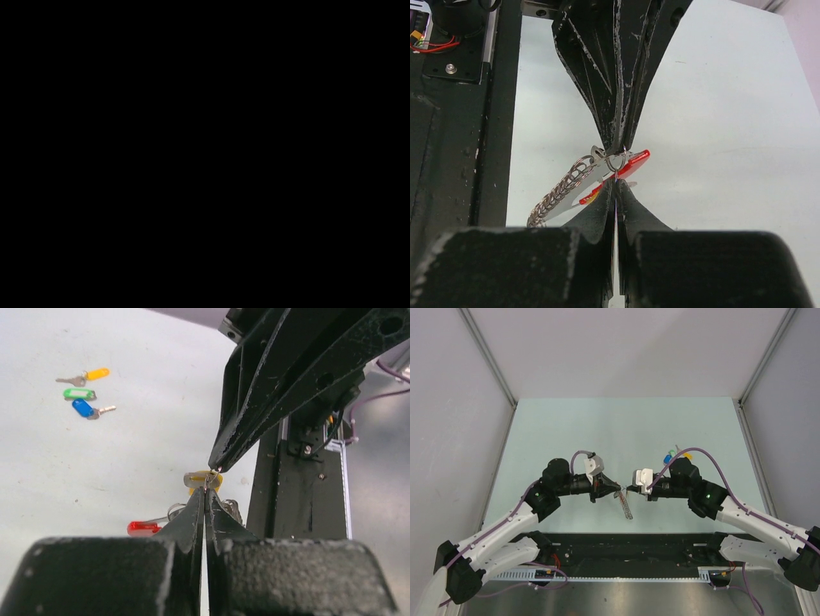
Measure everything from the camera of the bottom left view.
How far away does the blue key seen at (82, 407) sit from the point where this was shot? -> about 43.8 cm
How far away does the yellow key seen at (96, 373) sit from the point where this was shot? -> about 48.9 cm
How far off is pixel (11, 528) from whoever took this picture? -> about 32.5 cm
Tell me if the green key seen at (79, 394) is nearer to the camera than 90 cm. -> yes
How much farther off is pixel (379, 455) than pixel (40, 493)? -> about 13.7 cm
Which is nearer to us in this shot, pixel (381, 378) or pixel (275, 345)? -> pixel (275, 345)
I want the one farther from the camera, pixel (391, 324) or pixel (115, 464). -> pixel (115, 464)
